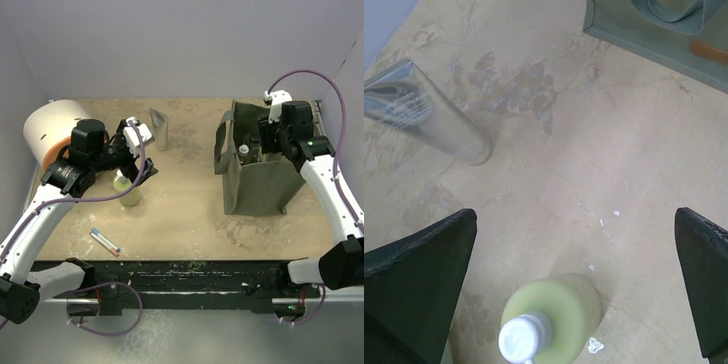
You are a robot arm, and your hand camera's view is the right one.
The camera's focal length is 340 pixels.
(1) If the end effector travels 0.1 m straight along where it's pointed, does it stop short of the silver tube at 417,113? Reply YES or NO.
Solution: YES.
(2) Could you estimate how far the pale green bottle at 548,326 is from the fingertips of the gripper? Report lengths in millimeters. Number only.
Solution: 153
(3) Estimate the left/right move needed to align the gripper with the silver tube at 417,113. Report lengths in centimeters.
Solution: left 17
